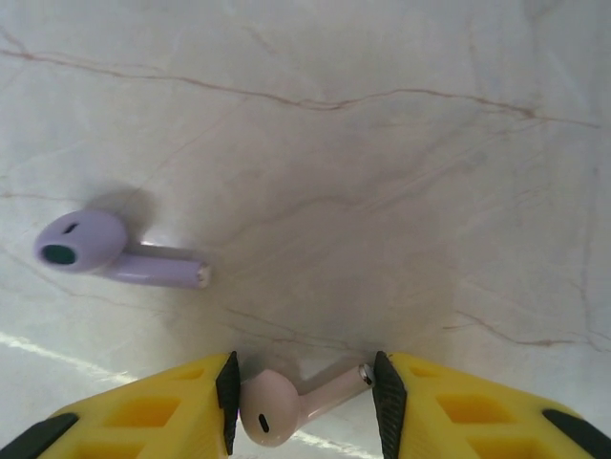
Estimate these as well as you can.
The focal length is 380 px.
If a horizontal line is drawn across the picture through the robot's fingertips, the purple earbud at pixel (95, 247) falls above it.
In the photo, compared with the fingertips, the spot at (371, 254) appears higher.
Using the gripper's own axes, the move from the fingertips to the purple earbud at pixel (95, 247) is 40 mm left, 39 mm up and 6 mm back.
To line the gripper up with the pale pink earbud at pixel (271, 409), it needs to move 8 mm left.
